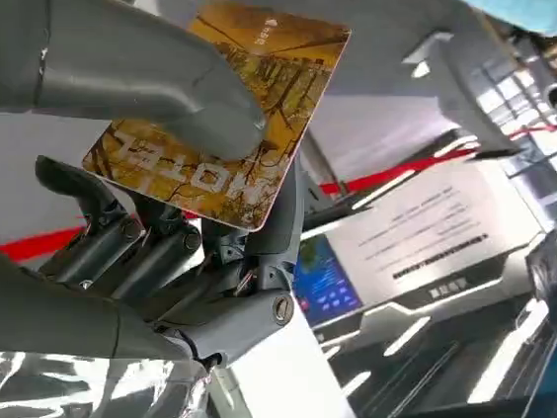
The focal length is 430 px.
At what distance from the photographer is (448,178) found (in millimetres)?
6762

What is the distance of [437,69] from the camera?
3143 millimetres

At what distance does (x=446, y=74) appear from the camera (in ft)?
10.17

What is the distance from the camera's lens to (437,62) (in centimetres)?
314.3

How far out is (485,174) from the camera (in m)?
6.58

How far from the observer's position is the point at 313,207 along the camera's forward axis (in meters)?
1.26

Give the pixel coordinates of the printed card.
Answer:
(291,64)

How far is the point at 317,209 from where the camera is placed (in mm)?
1266

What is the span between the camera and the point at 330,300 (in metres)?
7.52
